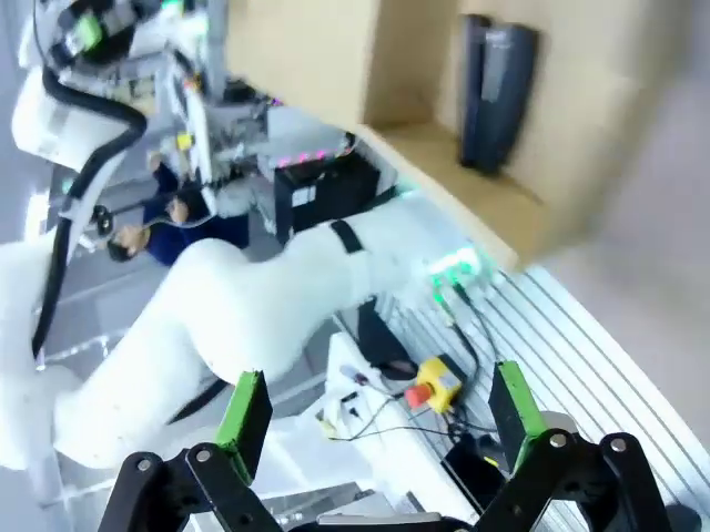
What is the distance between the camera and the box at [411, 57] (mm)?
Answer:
293mm
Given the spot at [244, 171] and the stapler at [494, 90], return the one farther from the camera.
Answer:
The spot at [244, 171]
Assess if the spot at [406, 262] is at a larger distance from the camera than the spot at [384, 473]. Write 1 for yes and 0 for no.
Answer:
0
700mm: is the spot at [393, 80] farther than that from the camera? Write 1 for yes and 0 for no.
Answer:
0
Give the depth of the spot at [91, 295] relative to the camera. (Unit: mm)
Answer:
3167mm
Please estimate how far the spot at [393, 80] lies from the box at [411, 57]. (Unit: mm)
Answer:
25mm
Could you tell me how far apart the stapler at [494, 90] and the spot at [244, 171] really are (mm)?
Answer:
2215mm
